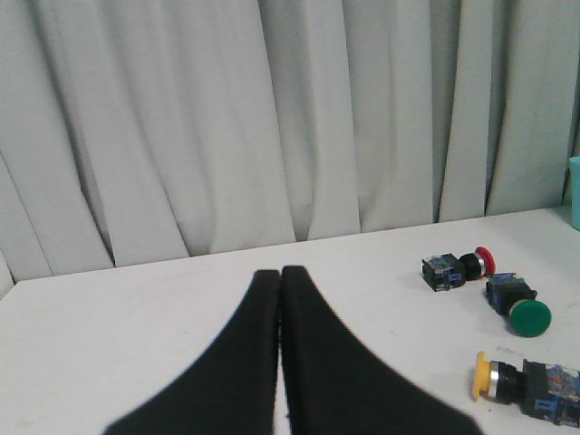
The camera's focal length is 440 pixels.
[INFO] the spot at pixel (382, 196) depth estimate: 67 centimeters.
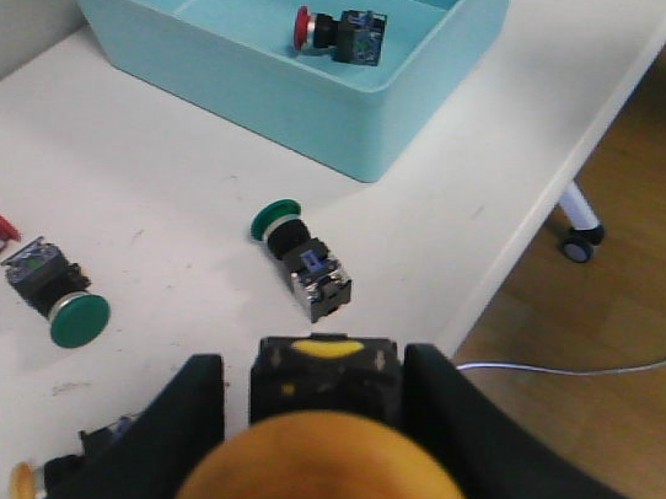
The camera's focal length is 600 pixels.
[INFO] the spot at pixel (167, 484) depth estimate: 7 centimeters.
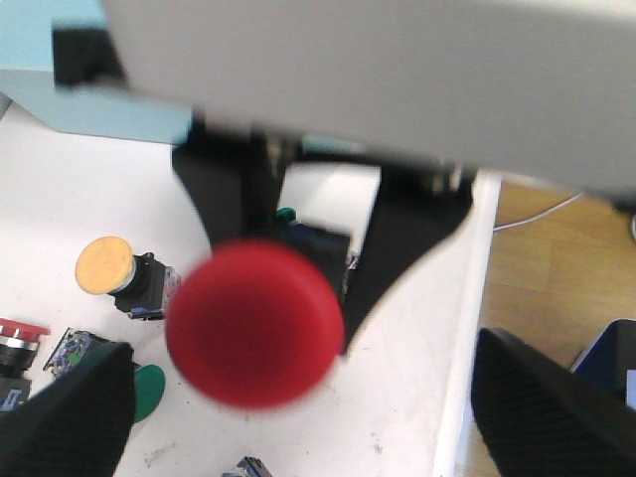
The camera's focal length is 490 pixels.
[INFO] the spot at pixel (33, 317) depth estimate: 38 centimeters.
